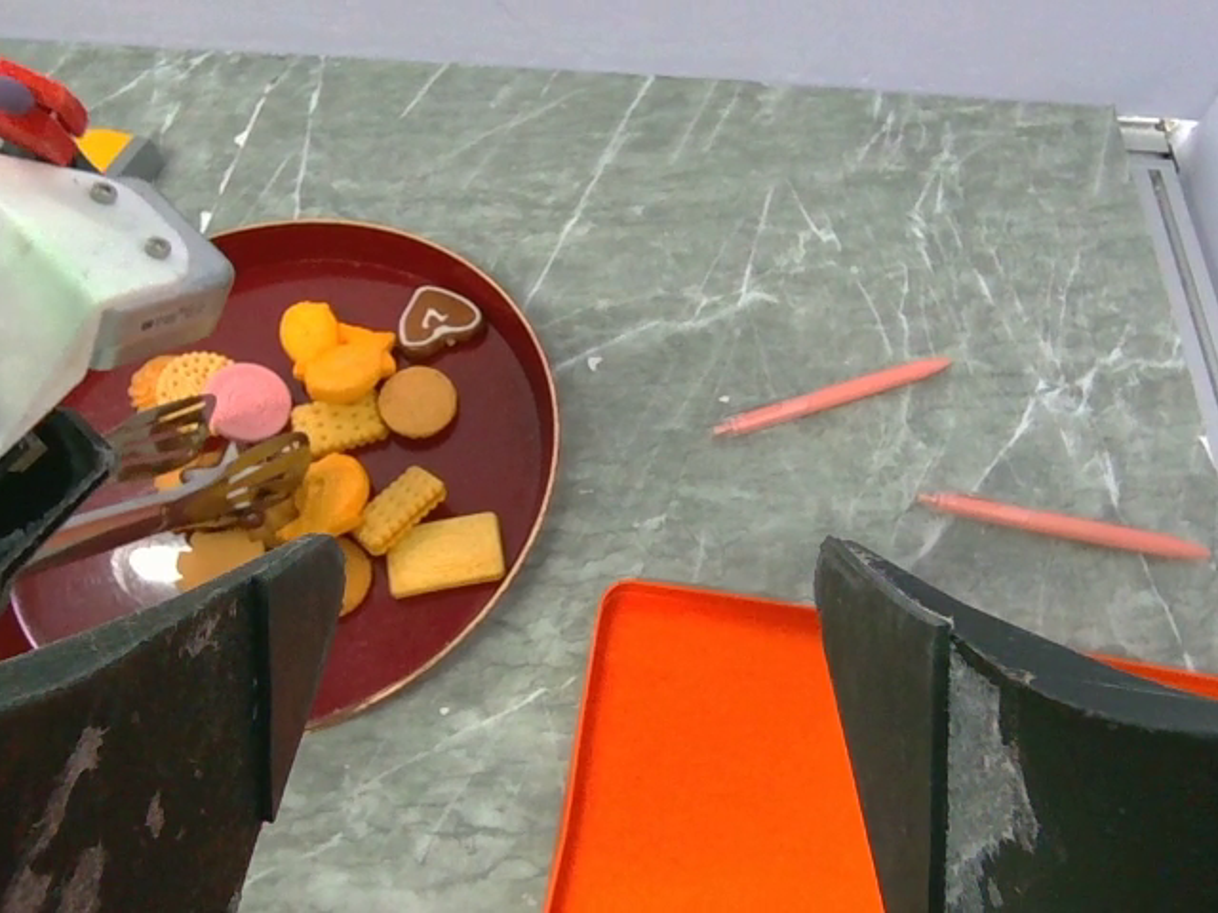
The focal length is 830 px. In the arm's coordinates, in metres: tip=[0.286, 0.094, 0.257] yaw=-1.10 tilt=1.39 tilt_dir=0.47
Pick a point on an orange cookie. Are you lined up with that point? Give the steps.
Orange cookie: pixel (417, 400)
Spot straight below the gripper: (613, 775)
Offset right in the image ≈ -0.103 m
Offset up in the image ≈ 0.187 m
Image right, in the arm's axes = (cos(yaw), sin(yaw)) = (cos(-1.10), sin(-1.10)) = (0.454, -0.891)
Image up, in the arm's axes = (-sin(yaw), cos(yaw)) = (0.891, 0.454)
Move = offset right × image right + offset up × image up = -0.103 × (0.454, -0.891) + 0.187 × (0.891, 0.454) = (0.120, 0.177) m
Goal = tip + move = (0.286, 0.094) + (0.120, 0.177) = (0.406, 0.271) m
Length of the move = √(0.120² + 0.177²) = 0.214 m
Lined up (within 0.02 m)? 0.214 ≥ 0.02, so no
